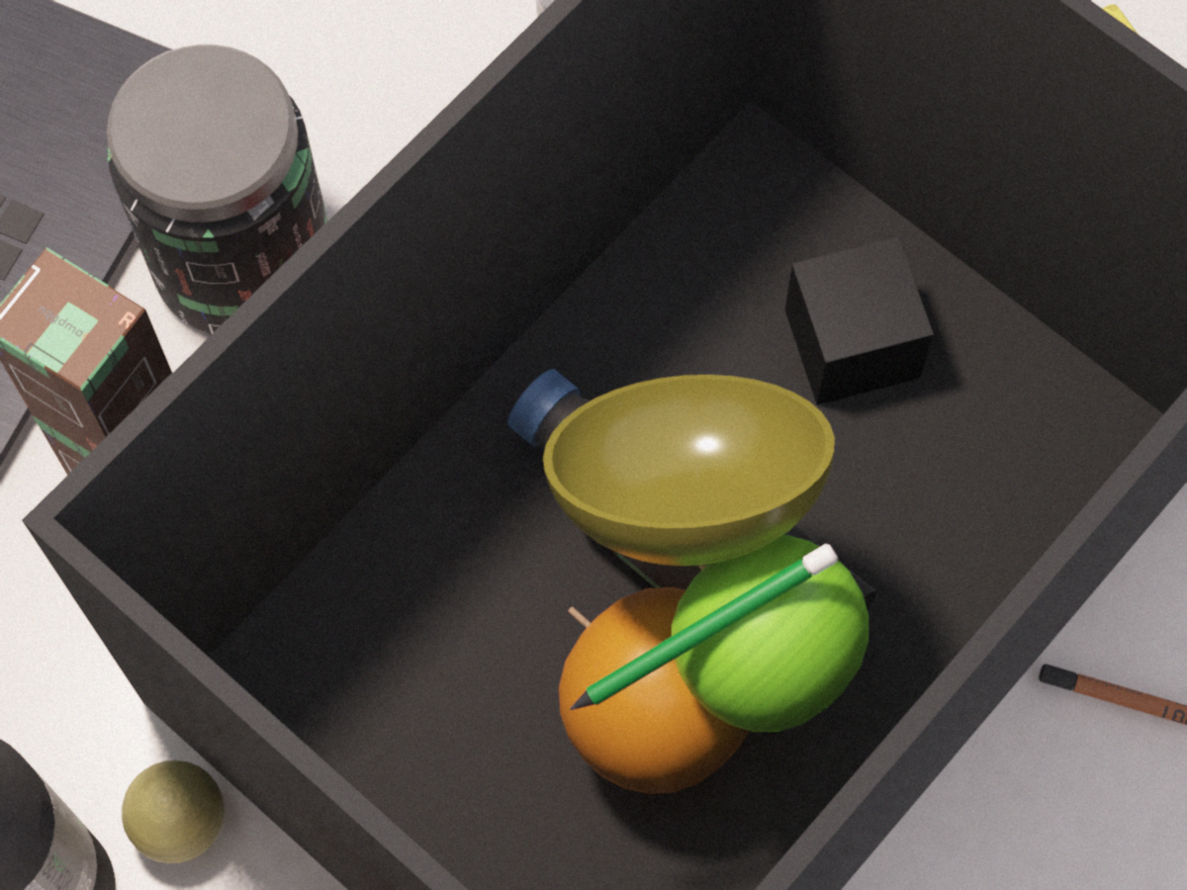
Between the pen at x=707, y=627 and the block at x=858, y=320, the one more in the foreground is the pen.
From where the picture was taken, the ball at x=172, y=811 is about 0.930 m away.
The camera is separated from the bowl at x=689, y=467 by 0.902 m.
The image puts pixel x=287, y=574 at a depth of 1.001 m.
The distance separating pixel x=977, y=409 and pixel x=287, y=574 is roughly 0.297 m.
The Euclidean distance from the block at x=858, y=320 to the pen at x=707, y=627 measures 0.205 m.
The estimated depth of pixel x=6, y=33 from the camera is 1.086 m.
